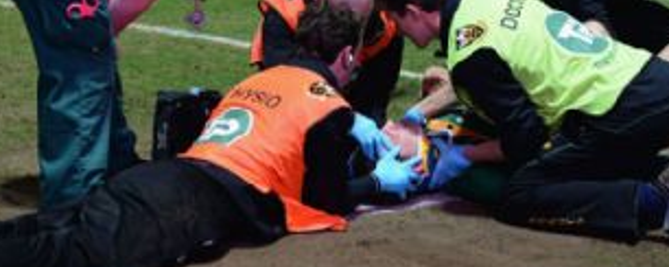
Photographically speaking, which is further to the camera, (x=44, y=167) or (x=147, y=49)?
(x=147, y=49)

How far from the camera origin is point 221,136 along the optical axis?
4.99m

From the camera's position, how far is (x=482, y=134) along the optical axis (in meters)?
6.00

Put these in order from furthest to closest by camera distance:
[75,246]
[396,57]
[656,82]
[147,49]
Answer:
[147,49] > [396,57] > [656,82] > [75,246]

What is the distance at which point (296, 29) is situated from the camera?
224 inches

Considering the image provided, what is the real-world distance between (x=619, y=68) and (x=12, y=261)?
2.51 meters

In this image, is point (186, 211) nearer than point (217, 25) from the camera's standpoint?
Yes

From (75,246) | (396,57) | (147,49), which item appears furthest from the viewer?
(147,49)

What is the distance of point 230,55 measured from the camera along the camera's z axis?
9.68 metres

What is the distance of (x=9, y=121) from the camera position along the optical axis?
7373mm

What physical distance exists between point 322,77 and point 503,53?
70 cm

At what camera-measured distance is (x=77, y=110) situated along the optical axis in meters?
5.18

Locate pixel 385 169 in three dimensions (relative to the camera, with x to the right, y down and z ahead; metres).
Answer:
(0.21, 0.15, 5.56)

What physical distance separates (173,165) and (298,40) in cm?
90

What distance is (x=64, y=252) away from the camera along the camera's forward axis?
173 inches

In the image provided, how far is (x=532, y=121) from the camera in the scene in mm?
5235

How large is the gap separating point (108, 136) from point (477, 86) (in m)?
1.44

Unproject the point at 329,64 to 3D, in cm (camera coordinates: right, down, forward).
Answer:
(-2, -27, 538)

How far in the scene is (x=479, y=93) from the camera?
206 inches

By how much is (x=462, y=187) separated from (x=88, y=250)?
1.90m

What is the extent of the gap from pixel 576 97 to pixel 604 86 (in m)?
0.12

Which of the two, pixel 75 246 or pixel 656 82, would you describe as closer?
pixel 75 246

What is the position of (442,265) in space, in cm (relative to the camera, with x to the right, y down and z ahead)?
(38, 47, 485)
